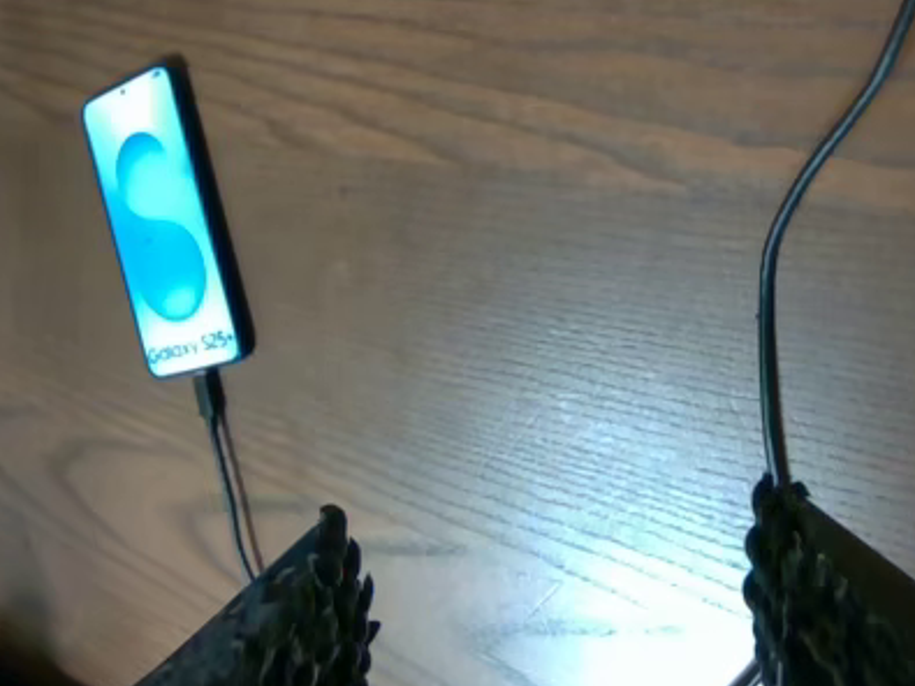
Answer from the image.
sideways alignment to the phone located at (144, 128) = 20.4 centimeters left
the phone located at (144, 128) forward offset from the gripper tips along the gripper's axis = 31.9 centimeters
